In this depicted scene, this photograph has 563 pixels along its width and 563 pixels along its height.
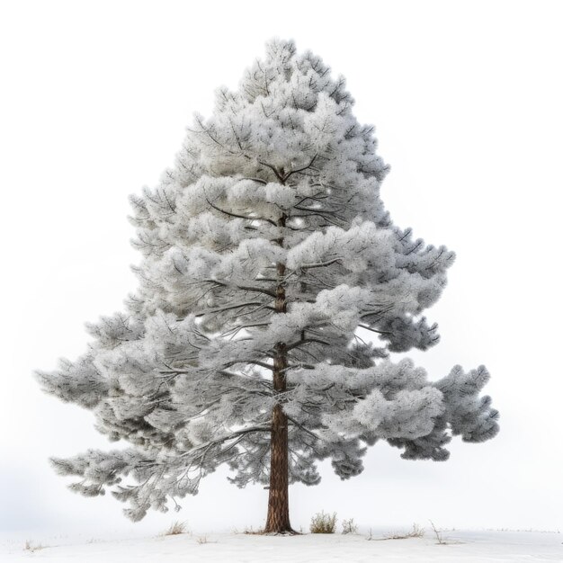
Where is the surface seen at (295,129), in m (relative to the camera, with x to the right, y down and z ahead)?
(0.28, -3.06, 12.57)

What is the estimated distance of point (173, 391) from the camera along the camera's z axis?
38.3 ft

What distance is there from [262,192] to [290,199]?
589mm

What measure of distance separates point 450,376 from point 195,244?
5981 mm

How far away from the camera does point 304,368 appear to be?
41.9 feet

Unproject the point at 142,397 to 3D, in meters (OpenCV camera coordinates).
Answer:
(-2.82, 2.34, 12.64)

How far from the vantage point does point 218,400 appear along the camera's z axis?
12.7 m

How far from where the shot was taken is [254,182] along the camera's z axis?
12797mm

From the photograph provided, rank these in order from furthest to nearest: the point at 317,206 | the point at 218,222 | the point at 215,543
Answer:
the point at 317,206 → the point at 218,222 → the point at 215,543

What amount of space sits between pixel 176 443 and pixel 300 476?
3259 mm

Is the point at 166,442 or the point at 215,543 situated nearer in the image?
the point at 215,543

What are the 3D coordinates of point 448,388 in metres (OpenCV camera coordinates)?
(3.42, 2.20, 12.77)

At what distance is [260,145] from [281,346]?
159 inches

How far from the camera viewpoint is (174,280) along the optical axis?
1118 centimetres

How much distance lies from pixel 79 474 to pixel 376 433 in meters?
6.22

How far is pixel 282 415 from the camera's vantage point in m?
12.4

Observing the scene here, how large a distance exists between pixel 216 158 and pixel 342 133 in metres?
2.51

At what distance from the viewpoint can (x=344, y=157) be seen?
40.9 feet

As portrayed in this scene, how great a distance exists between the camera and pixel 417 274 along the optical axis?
12.6 m

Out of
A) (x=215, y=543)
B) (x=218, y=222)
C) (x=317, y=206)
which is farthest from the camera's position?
(x=317, y=206)

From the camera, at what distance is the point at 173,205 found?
13250 mm

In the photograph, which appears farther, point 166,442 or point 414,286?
point 166,442
